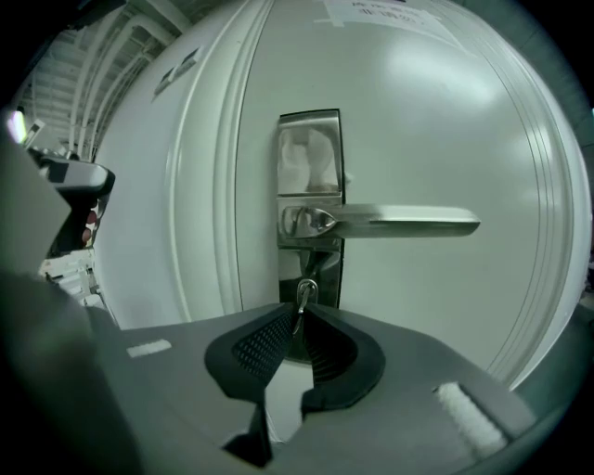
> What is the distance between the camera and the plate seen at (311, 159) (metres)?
~0.123 metres
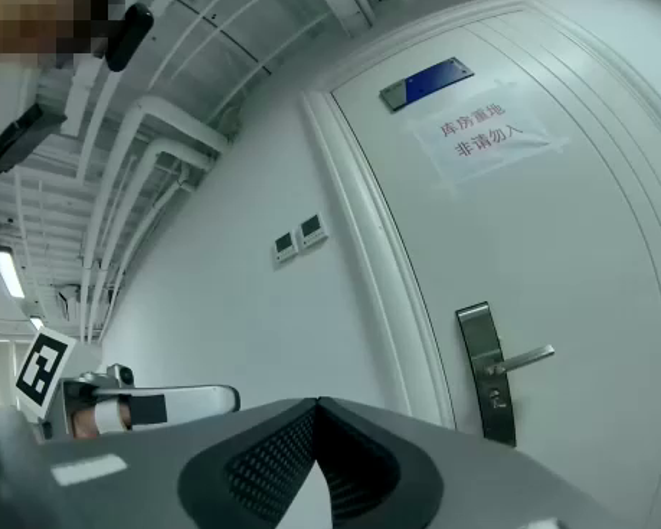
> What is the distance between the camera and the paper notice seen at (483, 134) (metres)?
~0.441 metres
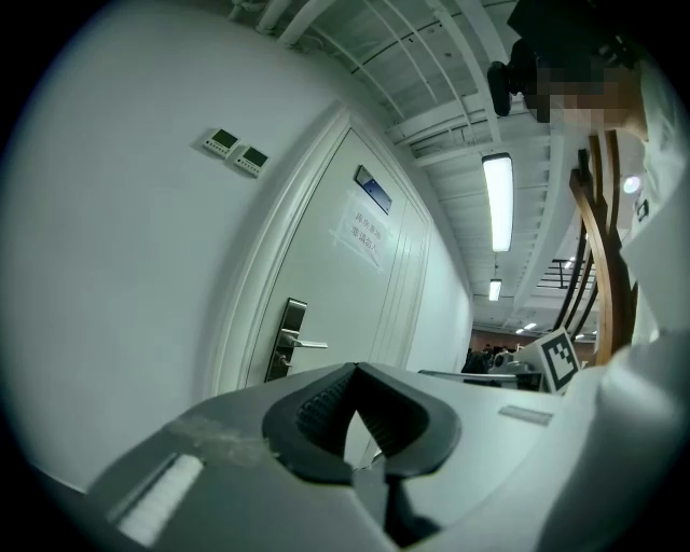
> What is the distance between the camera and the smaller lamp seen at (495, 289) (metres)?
~1.959 metres
